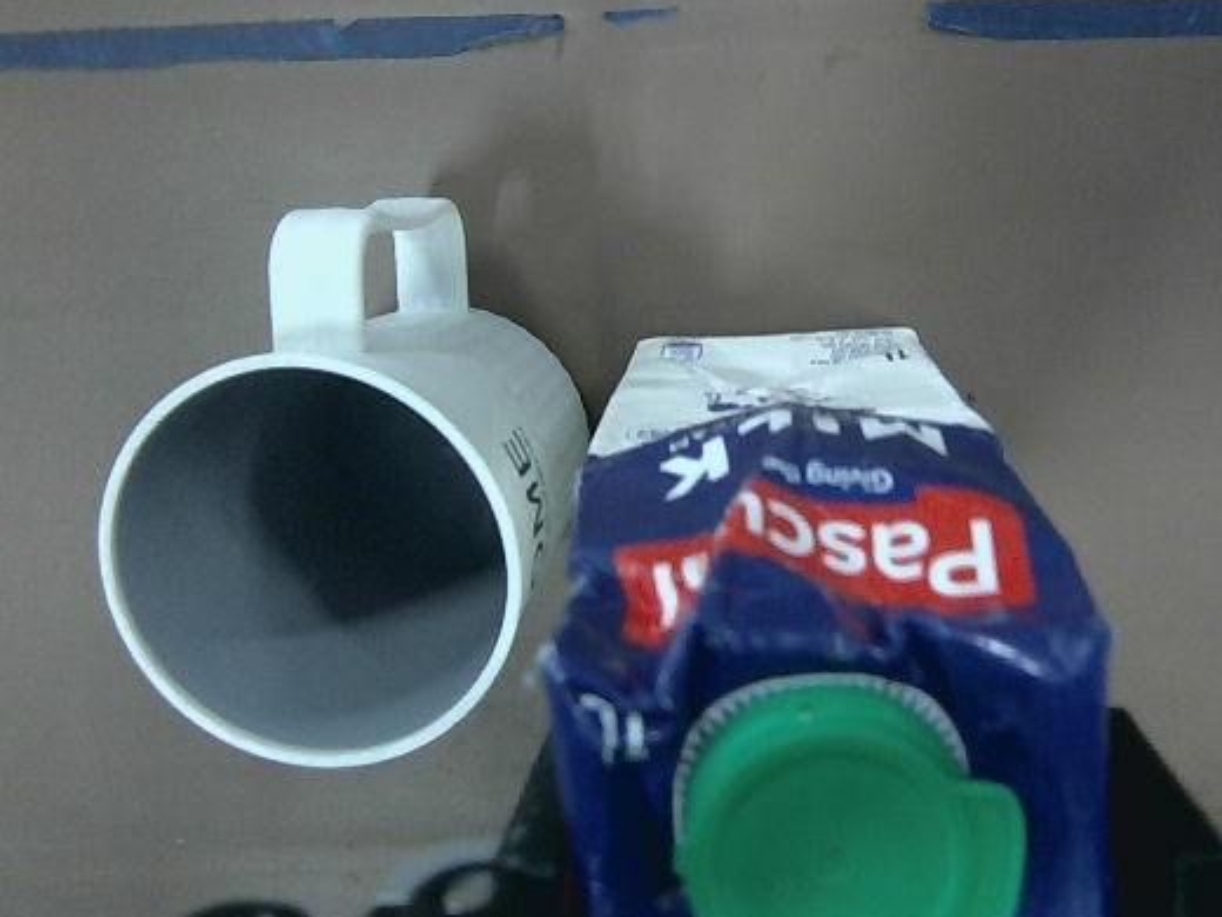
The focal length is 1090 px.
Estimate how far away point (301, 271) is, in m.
0.211
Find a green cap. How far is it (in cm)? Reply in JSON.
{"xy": [833, 814], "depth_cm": 11.2}
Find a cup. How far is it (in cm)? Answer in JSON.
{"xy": [337, 511], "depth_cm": 29.3}
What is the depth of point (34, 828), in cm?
32.9
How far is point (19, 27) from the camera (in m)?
0.280
